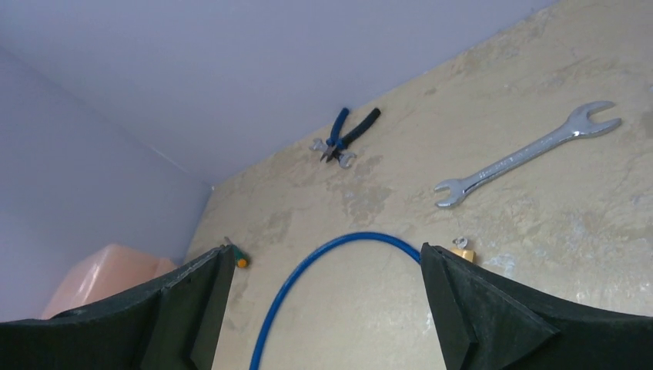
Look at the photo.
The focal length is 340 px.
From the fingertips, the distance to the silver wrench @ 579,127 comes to 0.385 metres.
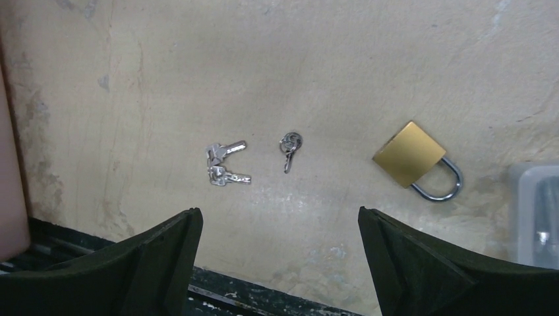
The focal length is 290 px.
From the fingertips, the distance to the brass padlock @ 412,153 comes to 0.100 metres.
